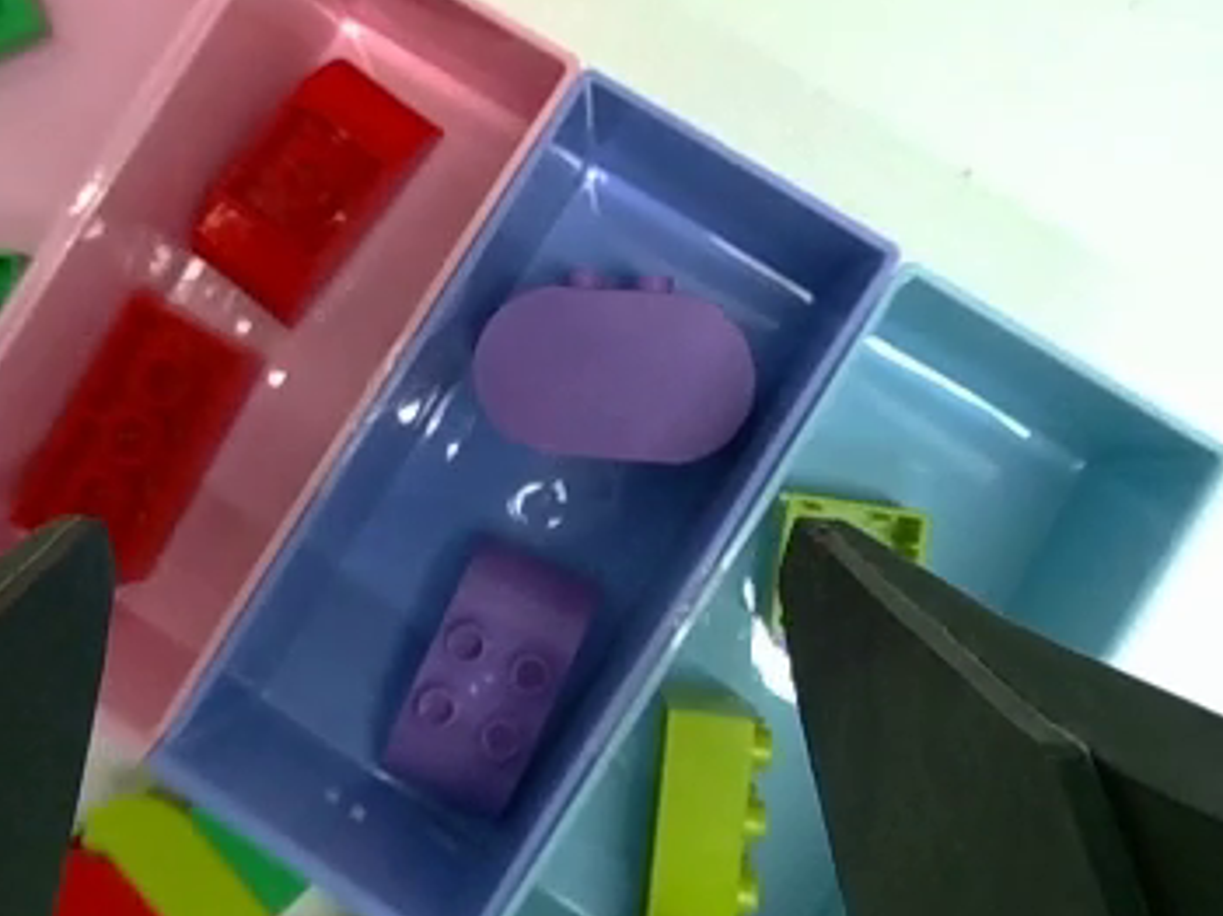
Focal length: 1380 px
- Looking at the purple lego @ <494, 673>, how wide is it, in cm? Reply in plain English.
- The real width of the purple lego @ <494, 673> is roughly 3.2 centimetres.
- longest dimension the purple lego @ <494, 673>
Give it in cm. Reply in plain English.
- The length of the purple lego @ <494, 673> is about 5.9 centimetres.
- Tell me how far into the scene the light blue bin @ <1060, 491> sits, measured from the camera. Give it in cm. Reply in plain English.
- In this image, the depth of the light blue bin @ <1060, 491> is roughly 32.8 centimetres.
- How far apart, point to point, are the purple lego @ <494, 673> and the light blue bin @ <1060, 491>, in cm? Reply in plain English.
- The straight-line distance between the purple lego @ <494, 673> and the light blue bin @ <1060, 491> is 14.2 centimetres.
